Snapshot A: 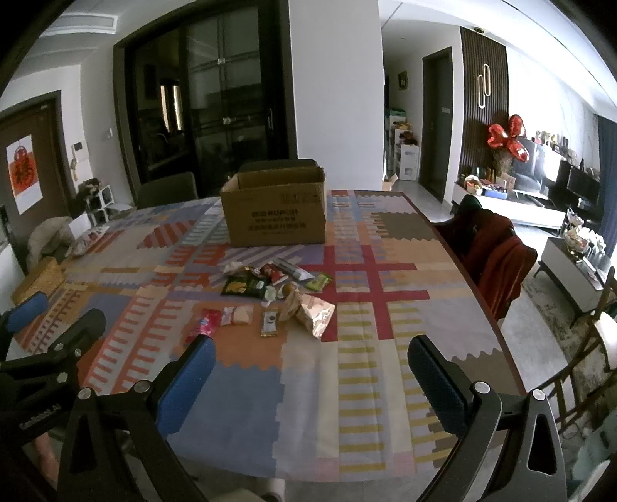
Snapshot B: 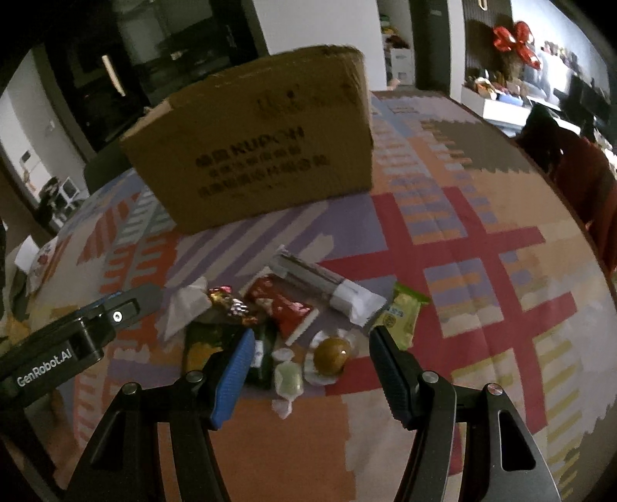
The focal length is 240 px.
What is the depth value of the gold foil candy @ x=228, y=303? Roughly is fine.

182mm

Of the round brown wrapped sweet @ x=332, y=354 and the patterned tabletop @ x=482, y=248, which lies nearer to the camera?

the round brown wrapped sweet

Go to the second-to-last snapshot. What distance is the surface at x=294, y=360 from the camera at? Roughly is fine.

317mm

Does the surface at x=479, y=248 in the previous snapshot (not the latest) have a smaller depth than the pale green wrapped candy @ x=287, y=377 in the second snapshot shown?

no

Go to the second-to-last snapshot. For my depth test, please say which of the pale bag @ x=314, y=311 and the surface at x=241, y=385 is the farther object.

the pale bag @ x=314, y=311

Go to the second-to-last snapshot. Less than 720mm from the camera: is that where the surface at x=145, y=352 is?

yes

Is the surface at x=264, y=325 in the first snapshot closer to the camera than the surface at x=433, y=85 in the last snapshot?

yes

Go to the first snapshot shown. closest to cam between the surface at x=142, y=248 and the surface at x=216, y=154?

the surface at x=142, y=248

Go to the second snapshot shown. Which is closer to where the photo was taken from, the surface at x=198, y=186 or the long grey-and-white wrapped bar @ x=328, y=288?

the long grey-and-white wrapped bar @ x=328, y=288

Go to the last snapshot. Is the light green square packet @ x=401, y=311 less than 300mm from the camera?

yes

